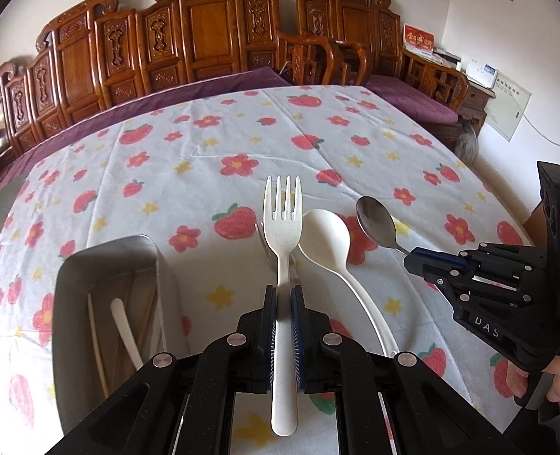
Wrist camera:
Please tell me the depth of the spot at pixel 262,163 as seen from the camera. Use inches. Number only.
13.4
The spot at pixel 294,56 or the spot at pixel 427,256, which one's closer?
spot at pixel 427,256
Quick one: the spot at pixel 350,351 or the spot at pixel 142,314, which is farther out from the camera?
spot at pixel 142,314
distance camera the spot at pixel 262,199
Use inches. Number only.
11.5
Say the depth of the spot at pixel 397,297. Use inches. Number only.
8.5
